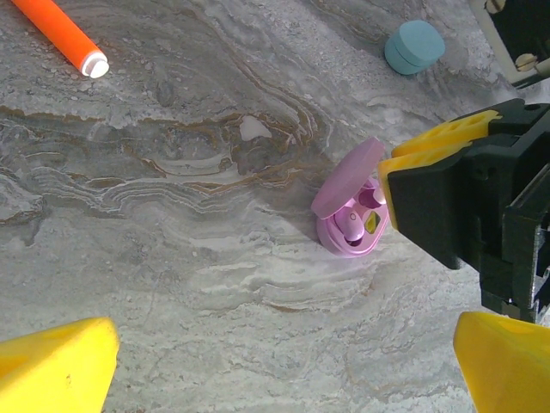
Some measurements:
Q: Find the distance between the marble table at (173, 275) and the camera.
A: About 170 millimetres.
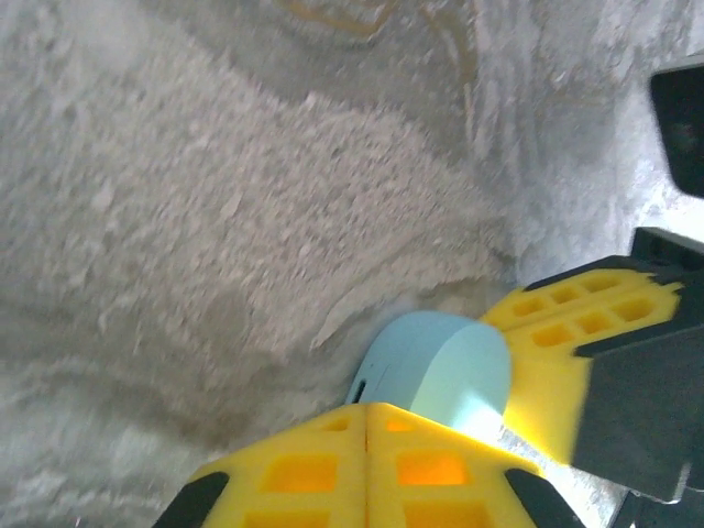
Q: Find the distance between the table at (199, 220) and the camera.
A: About 82 millimetres.
